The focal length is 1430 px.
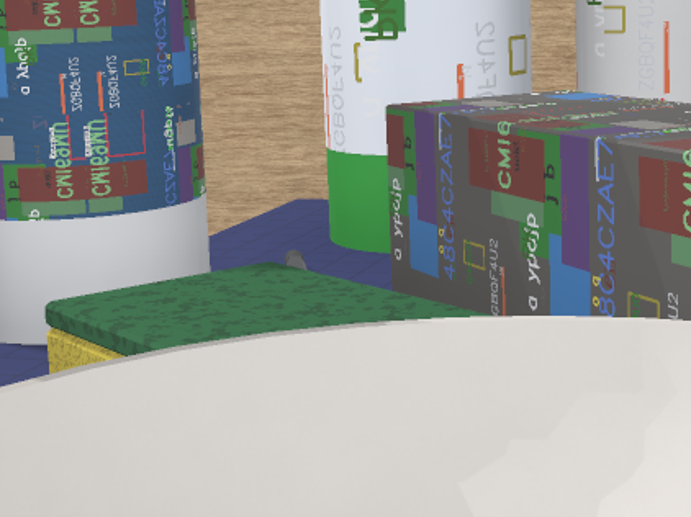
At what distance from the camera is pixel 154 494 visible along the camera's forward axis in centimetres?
23.0

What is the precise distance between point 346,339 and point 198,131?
0.803ft

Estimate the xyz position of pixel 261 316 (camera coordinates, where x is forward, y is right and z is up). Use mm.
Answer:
(342, -20, -14)

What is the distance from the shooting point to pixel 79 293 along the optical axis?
45.4 centimetres

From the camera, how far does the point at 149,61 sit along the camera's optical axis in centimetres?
45.3

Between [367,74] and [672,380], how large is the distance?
0.343m

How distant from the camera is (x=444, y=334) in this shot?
0.251 m

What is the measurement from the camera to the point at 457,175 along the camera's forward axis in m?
0.434

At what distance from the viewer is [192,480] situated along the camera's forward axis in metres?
0.235

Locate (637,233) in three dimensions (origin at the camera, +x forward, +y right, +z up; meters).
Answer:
(0.352, 0.072, 0.006)

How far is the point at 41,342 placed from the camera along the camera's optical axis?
1.500 ft

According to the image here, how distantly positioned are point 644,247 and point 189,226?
17.7 centimetres

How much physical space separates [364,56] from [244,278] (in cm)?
20.5

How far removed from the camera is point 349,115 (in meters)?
0.579
